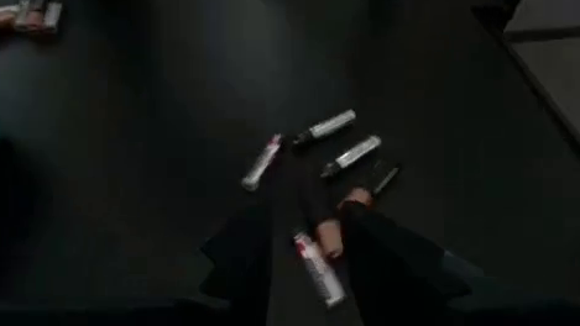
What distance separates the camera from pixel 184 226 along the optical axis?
0.224 m

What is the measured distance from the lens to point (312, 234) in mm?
223

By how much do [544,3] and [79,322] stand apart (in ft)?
6.382

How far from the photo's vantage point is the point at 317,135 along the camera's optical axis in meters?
0.255

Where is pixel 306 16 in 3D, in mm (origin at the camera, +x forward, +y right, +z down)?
(331, 13, -123)

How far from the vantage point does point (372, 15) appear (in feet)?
1.097

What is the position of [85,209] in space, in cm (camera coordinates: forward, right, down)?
(22.8, -11.9, 2.7)

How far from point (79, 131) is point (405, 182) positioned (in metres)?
0.212

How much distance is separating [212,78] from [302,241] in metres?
0.141

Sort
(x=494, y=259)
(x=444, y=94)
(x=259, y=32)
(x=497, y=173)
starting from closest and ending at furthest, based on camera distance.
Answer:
(x=494, y=259), (x=497, y=173), (x=444, y=94), (x=259, y=32)

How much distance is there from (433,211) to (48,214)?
0.726 feet

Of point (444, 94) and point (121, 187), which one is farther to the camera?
point (444, 94)

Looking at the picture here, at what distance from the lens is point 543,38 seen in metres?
1.466

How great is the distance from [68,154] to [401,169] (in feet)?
0.687

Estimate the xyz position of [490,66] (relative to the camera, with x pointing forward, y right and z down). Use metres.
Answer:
(0.303, 0.149, -0.073)

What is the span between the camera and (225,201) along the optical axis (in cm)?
23.3

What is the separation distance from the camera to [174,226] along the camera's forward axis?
0.224 m

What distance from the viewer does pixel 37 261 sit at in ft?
0.688

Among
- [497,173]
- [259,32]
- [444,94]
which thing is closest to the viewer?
[497,173]

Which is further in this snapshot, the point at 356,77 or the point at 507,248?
the point at 356,77

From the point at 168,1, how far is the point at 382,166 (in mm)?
237

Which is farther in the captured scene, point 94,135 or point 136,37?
point 136,37

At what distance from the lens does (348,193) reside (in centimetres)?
23.6
